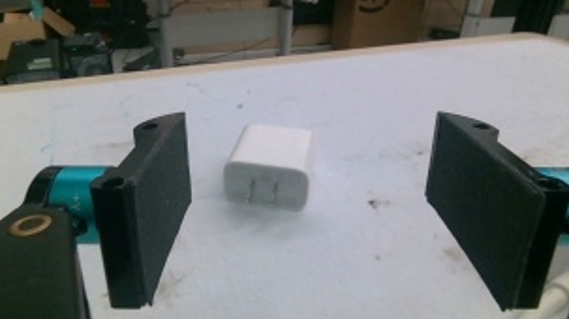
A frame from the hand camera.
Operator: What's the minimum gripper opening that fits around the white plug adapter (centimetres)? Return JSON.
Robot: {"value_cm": 4.4}
